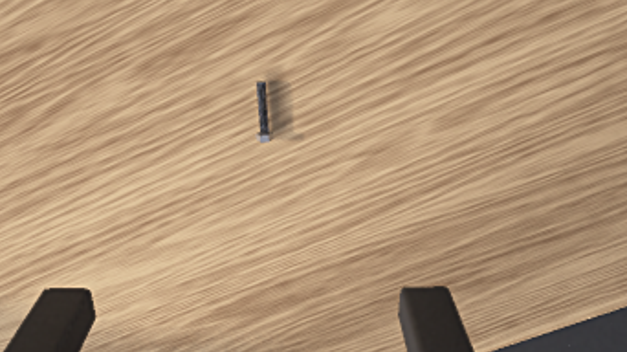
Query: Per the end effector's camera, does it need to go up or down to point at pixel <307, 55>?
Result: Up, in the image.
Query: How far do I need to slide sideways to line up with pixel <488, 259>? No need to be exact.
Result: My estimate is 10 cm right.
Query: Can you confirm pixel <307, 55> lies to the right of the end effector?
Result: yes
Query: Along the gripper's pointing direction, how far is the fingertip plane from the bolt at pixel <263, 114>? No need to be exact.
Result: About 14 cm.
